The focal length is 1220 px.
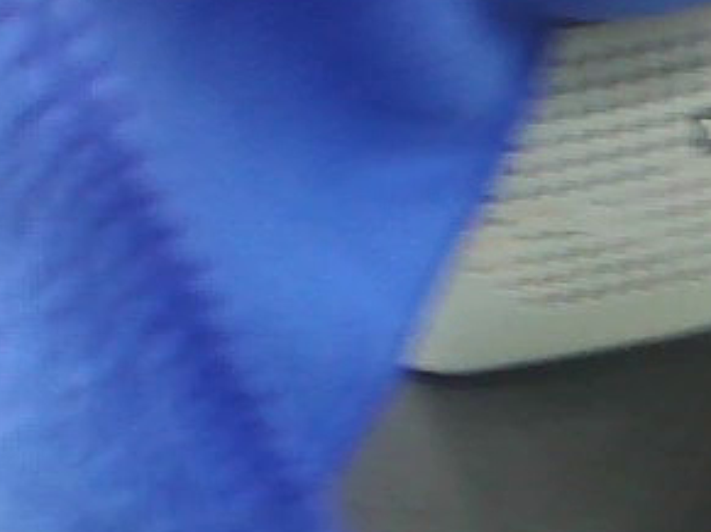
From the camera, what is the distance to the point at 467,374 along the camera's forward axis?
0.404 metres

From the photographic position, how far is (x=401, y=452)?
1.263 ft

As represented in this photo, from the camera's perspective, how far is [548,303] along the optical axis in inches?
15.17

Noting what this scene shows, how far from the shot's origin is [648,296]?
0.389 metres

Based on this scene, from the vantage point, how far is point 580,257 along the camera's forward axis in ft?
1.226

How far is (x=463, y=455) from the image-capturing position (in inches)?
14.95

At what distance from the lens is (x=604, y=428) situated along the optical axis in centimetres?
37.8

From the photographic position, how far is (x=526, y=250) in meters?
0.369

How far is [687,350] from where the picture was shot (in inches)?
15.60
